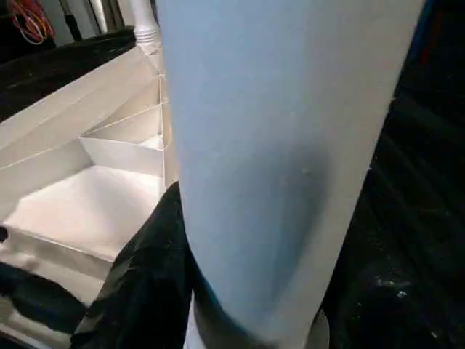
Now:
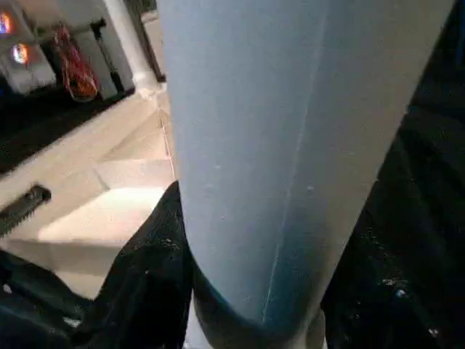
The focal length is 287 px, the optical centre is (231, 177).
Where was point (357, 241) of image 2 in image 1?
on the gripper
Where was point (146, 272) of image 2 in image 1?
on the gripper
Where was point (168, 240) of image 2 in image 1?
on the gripper
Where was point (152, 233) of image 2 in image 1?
on the gripper
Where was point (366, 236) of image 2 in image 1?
on the gripper
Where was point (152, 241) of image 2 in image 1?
on the gripper
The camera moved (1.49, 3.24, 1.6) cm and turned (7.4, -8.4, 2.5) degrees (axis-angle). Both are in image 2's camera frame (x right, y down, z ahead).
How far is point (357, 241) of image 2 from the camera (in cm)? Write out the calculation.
Match in image 1: it moves with the camera, so can't triangulate
Depth by eye ≈ 7.0 cm
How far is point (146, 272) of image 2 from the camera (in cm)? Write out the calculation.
Match in image 1: it moves with the camera, so can't triangulate
Depth by eye ≈ 5.9 cm
